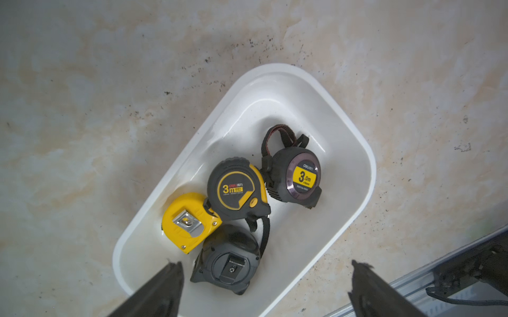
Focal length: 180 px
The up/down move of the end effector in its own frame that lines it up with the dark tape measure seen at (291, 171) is 5 mm up.
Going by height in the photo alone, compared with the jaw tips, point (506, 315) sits lower.
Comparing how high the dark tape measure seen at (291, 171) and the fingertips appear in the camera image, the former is higher.
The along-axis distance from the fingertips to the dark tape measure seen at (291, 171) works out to 96 mm.
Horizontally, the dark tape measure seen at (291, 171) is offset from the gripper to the right.
